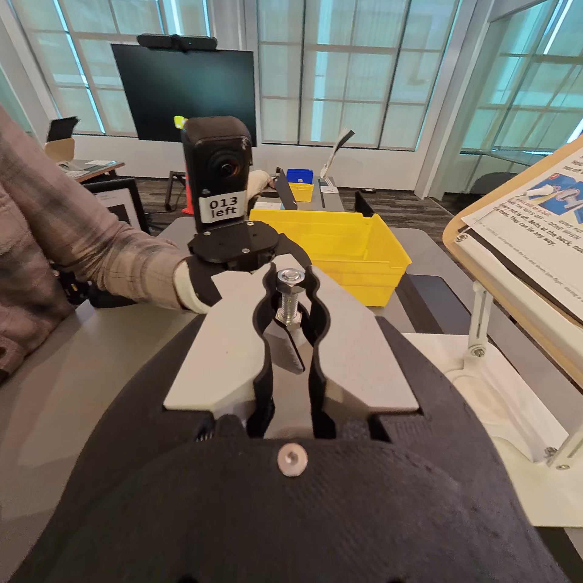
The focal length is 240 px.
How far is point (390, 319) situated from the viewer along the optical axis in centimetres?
42.7

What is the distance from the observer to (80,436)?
0.858 ft

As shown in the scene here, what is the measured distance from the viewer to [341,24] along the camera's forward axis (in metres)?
3.701

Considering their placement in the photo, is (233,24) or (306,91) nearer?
(233,24)

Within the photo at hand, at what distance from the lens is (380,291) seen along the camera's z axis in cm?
42.1

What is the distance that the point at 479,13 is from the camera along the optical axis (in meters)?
3.454

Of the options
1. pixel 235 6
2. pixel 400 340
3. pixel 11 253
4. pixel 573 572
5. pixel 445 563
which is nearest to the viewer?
pixel 445 563

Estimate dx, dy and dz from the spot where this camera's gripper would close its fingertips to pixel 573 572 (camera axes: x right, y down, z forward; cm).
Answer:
(22.6, 24.1, 4.4)

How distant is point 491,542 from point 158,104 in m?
4.266

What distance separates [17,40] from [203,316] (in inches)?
256.91

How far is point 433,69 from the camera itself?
13.110 ft

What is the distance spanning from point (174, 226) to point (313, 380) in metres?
0.739

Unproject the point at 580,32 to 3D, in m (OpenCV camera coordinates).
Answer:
(4.130, -3.701, 3.497)

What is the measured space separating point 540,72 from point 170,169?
6.215 metres

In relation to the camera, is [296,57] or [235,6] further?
[296,57]

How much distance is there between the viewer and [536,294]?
0.189 meters

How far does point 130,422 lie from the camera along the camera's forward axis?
0.059 metres

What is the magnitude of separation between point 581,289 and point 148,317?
50.9 centimetres

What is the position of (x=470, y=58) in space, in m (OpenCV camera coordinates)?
(2.661, -3.460, 3.636)

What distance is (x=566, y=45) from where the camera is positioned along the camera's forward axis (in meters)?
3.582

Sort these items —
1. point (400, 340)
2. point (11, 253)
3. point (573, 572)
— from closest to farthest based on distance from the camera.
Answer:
point (400, 340), point (573, 572), point (11, 253)

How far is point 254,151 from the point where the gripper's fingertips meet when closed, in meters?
5.219

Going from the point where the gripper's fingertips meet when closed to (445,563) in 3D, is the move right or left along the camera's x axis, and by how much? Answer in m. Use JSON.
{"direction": "right", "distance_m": 0.023}

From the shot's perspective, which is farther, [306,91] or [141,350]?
[306,91]

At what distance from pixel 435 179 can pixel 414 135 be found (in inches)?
35.87

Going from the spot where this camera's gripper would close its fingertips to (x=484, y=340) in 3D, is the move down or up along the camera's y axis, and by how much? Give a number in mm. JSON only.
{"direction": "down", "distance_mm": 84}

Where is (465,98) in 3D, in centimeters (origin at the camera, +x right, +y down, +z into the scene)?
(279.0, -309.1, 391.8)
